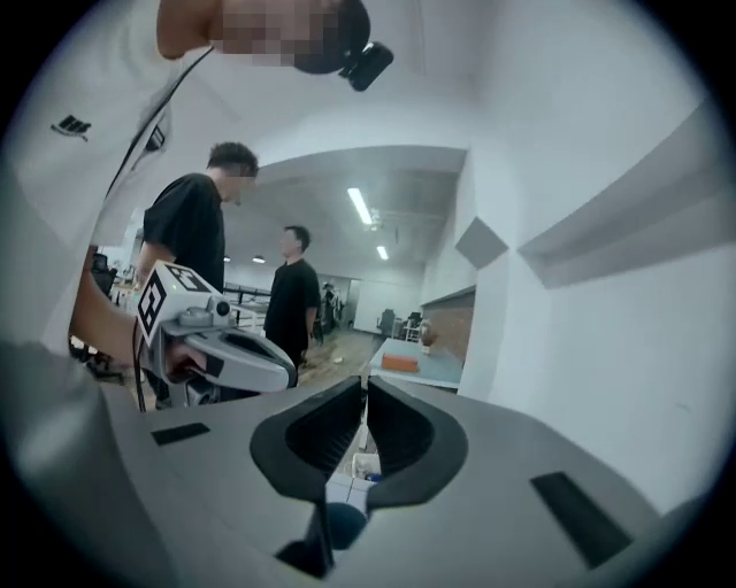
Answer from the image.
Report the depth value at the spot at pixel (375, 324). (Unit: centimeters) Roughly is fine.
493 cm
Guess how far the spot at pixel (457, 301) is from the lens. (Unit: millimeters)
2151 mm
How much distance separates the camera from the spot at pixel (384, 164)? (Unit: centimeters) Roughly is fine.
109 cm
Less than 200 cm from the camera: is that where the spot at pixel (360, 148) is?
Yes
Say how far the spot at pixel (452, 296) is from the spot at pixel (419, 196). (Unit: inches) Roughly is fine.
74 in
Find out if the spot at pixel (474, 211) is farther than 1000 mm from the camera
No
